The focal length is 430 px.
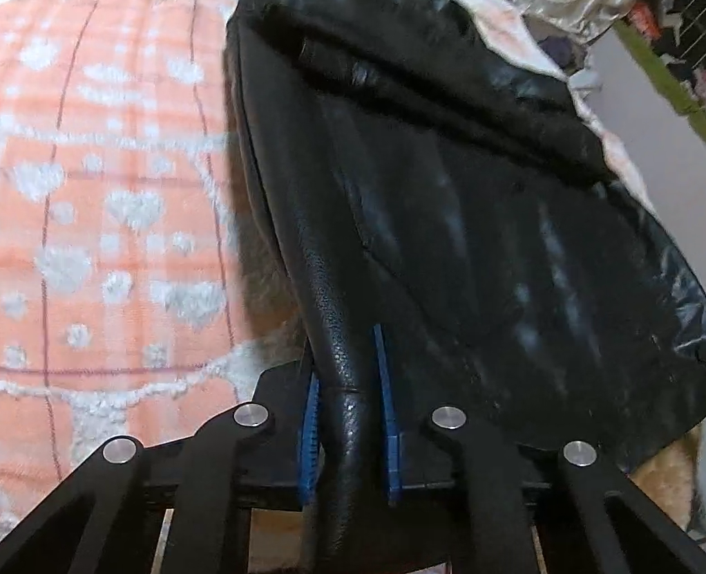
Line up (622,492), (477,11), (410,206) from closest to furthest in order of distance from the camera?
(622,492) < (410,206) < (477,11)

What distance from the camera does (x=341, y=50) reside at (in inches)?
9.75

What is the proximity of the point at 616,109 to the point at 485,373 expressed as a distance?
77.01 inches

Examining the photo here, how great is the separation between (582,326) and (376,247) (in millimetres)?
161

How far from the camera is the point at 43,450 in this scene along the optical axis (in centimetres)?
10.7

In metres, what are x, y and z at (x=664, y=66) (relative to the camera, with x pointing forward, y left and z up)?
(1.340, -1.419, 0.931)

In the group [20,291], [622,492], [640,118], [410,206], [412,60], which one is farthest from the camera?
[640,118]

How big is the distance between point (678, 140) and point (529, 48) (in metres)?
1.233

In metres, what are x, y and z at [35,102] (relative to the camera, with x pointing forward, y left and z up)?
(0.145, 0.151, 0.081)

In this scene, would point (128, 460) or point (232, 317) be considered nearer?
point (128, 460)

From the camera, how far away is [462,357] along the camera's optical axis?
0.685 feet

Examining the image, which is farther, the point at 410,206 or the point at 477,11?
the point at 477,11

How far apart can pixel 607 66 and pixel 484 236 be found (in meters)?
1.982

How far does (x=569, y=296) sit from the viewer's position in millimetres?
272

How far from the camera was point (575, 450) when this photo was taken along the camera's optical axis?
0.232 feet

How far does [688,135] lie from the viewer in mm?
1292

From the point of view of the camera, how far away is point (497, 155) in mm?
322

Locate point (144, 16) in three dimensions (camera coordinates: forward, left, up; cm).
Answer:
(21.3, 13.8, 17.3)

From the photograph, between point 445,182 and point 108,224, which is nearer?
point 108,224

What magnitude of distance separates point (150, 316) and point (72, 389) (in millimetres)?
42

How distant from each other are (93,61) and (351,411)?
0.219 m

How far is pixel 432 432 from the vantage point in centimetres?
7.8

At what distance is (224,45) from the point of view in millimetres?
237
